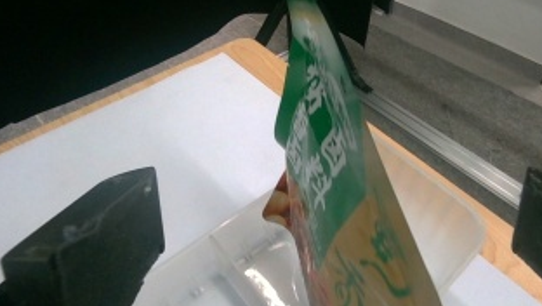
[request] Distance, the green pouch at x=332, y=212 to the point at x=454, y=105?
[reply] My estimate is 1.358 metres.
[request] Distance, the point at x=528, y=159 to the point at x=263, y=209?
[reply] My estimate is 1.202 metres.
[request] Distance, the point at x=494, y=141 to the point at x=440, y=226?
[reply] My estimate is 1.150 metres.
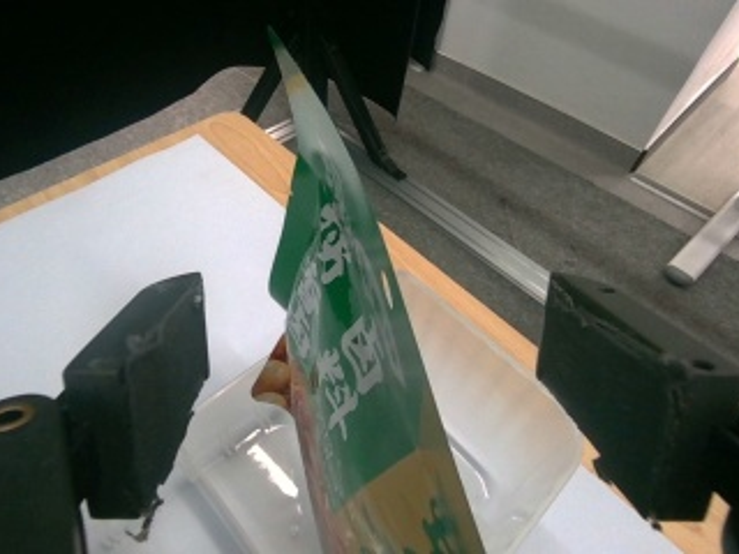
[request] Distance, the pouch at x=352, y=370 to the container at x=490, y=451?
[reply] My estimate is 0.161 metres.
[request] Distance, the point at x=368, y=388 to the point at x=386, y=98?
[reply] My estimate is 1.371 metres.
[request] Distance, the point at x=3, y=358 to the point at x=453, y=312?
[reply] My estimate is 0.290 metres.
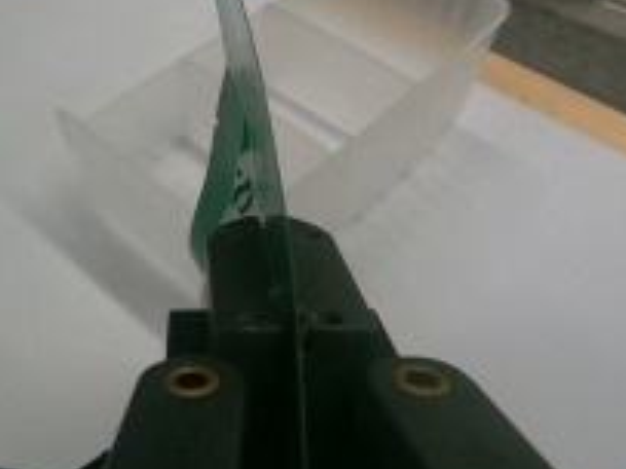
[request] Distance, the point at x=127, y=171 to the point at x=152, y=229?
[reply] My estimate is 0.047 metres.
[request] Distance, the point at x=553, y=279 to the point at x=20, y=387?
[reply] My estimate is 0.293 metres.
[request] Distance, the point at x=118, y=121 to the point at x=377, y=72?
[reply] My estimate is 0.160 metres.
